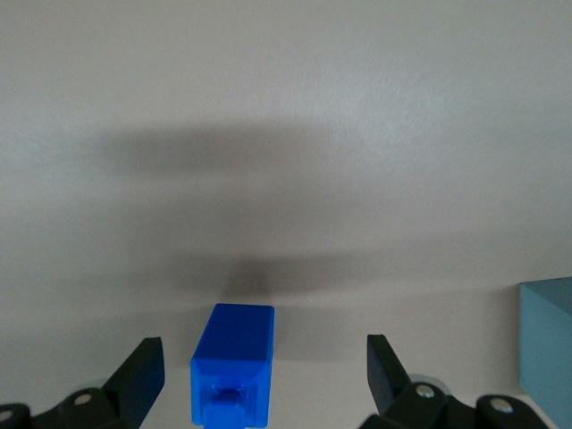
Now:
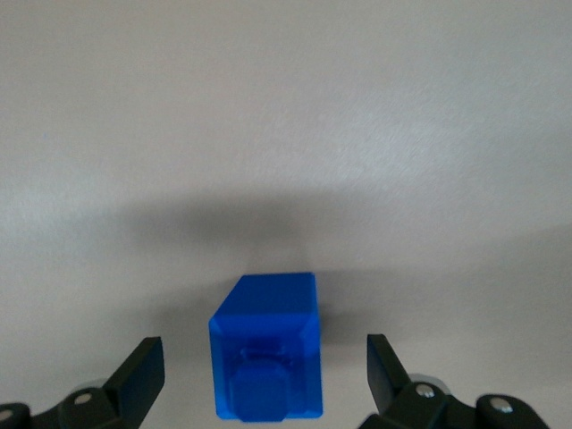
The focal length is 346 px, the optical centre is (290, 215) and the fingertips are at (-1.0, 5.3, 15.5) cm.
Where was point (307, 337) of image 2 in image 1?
[260, 379]
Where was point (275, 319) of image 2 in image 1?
[238, 366]
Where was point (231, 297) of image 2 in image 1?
[206, 332]
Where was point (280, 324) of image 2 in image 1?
[241, 369]
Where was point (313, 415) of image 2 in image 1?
[261, 426]
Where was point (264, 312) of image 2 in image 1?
[230, 358]
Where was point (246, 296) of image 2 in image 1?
[218, 335]
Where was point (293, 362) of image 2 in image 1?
[249, 394]
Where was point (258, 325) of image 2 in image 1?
[226, 369]
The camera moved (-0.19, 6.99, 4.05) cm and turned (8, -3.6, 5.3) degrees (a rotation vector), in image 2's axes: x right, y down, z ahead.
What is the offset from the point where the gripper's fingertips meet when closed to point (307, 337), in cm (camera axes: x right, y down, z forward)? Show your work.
Match in image 1: (260, 379)
Lens distortion: small
With the camera's turn undone = (260, 379) rotated by (-8, 3.6, -5.3) degrees = (299, 444)
Parallax in y = 444 − 337 = 107 px
Pixels from centre = 444 − 215 = 229 px
Depth = (focal length × move down − pixels from centre × move ahead) / parallax = (346 × 6.99 − 229 × 4.05) / 107 = (2418.54 − 927.45) / 107 = 1491.09 / 107 = 13.9 cm
Right of the camera = (x − centre x) × depth / focal length = (307 − 290) × 13.9 / 346 = 0.7 cm
Down from the camera = (y − centre y) × depth / focal length = (337 − 215) × 13.9 / 346 = 4.9 cm
Offset = (right, down, depth) − fingertips = (0.7, 4.9, 13.9) − (-1.0, 5.3, 15.5) = (1.7, -0.4, -1.6) cm
Between the fingers? yes
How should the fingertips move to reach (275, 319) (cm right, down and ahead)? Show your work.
Match in image 1: (238, 366)
Lens distortion: small
With the camera's turn undone = (238, 366) rotated by (-8, 3.6, -5.3) degrees = (274, 430)
Parallax in y = 430 − 319 = 111 px
Pixels from centre = 430 − 215 = 215 px
Depth = (focal length × move down − pixels from centre × move ahead) / parallax = (346 × 6.99 − 215 × 4.05) / 111 = (2418.54 − 870.75) / 111 = 1547.79 / 111 = 13.9 cm
Right of the camera = (x − centre x) × depth / focal length = (275 − 290) × 13.9 / 346 = -0.6 cm
Down from the camera = (y − centre y) × depth / focal length = (319 − 215) × 13.9 / 346 = 4.2 cm
Offset = (right, down, depth) − fingertips = (-0.6, 4.2, 13.9) − (-1.0, 5.3, 15.5) = (0.4, -1.1, -1.6) cm
Between the fingers? maybe
